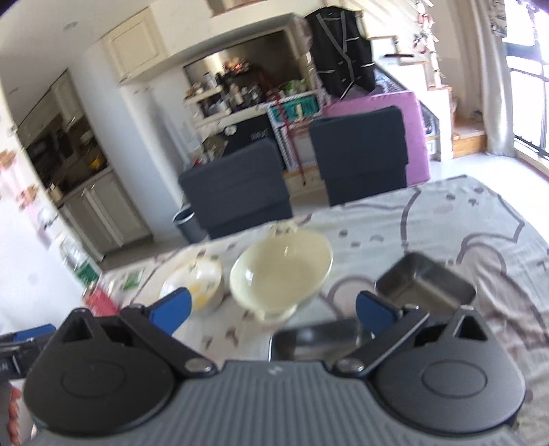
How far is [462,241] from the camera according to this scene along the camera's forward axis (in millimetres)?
393

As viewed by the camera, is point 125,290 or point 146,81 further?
point 146,81

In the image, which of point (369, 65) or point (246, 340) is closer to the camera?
point (246, 340)

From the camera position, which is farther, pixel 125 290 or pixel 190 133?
pixel 190 133

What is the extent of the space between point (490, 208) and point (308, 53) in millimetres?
1692

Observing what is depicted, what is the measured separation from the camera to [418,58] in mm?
1487

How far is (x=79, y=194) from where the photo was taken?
211.3 centimetres

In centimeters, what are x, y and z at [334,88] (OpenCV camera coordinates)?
(44.4, -106.9, 164.1)

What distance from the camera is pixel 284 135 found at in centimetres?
192.9

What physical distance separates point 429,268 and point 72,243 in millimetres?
816

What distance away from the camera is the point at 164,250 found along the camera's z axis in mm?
2303

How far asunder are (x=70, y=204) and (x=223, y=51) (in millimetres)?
2267

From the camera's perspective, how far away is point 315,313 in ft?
1.315

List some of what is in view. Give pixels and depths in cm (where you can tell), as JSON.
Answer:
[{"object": "pale cream bowl", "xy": [281, 271], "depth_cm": 48.4}, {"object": "white floral bowl", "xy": [194, 284]}]

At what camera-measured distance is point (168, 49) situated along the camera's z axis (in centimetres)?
141.8

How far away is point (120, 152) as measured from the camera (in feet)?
6.198

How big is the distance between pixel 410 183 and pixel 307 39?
139.2cm

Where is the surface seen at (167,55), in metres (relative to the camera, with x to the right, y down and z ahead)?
(-0.799, -1.333, 1.452)
